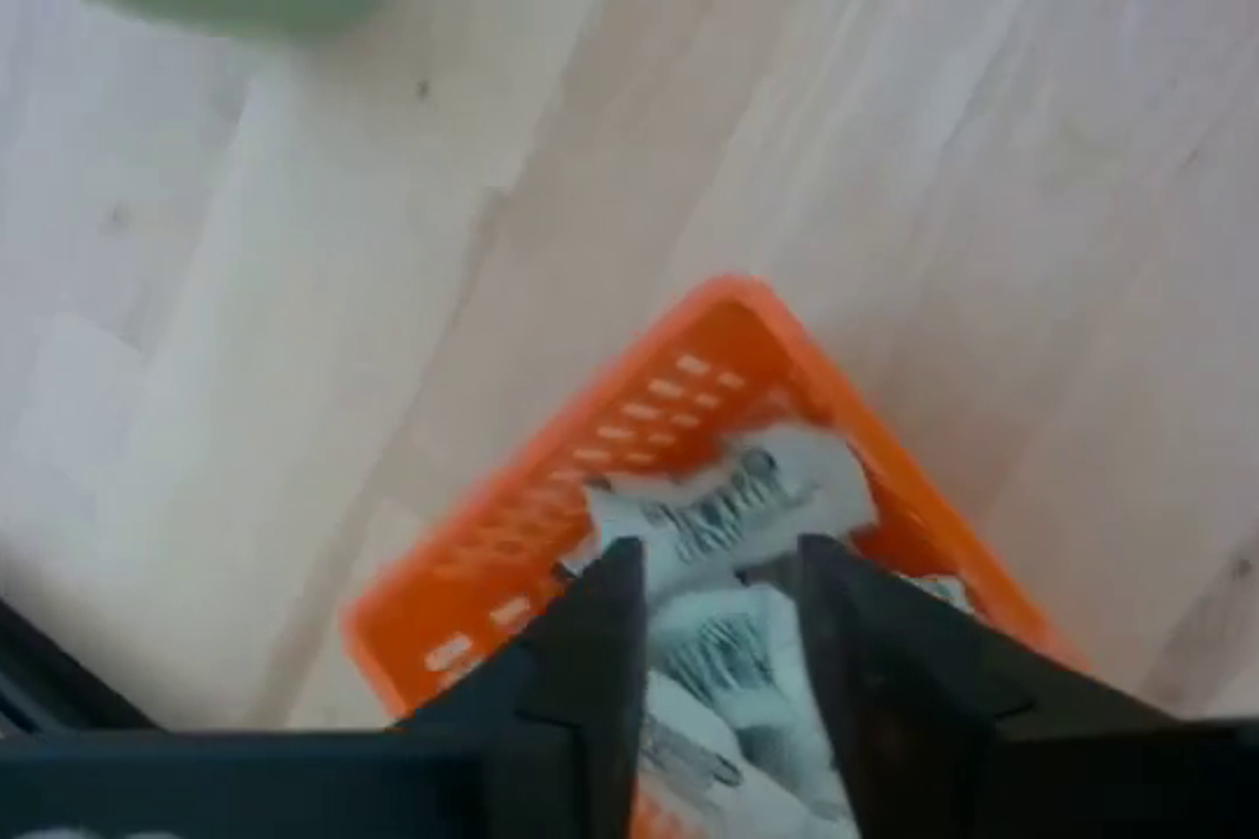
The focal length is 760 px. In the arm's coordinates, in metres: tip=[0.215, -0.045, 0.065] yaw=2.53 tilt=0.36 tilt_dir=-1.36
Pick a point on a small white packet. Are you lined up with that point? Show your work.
Small white packet: pixel (719, 520)
Where the gripper would land: (745, 513)
Gap right in the image ≈ -0.005 m
Gap up in the image ≈ -0.002 m
Image right, in the arm's axes = (cos(yaw), sin(yaw)) = (cos(2.53), sin(2.53)) = (-0.819, 0.574)
Image up, in the arm's axes = (-sin(yaw), cos(yaw)) = (-0.574, -0.819)
Move = gap right × image right + gap up × image up = -0.005 × (-0.819, 0.574) + (-0.002) × (-0.574, -0.819) = (0.005, -0.001) m
New position = tip + move = (0.215, -0.045) + (0.005, -0.001) = (0.220, -0.046) m
Length of the move = √(0.005² + (-0.001)²) = 0.005 m
Lined up (within 0.02 m)? 0.005 < 0.02, so yes
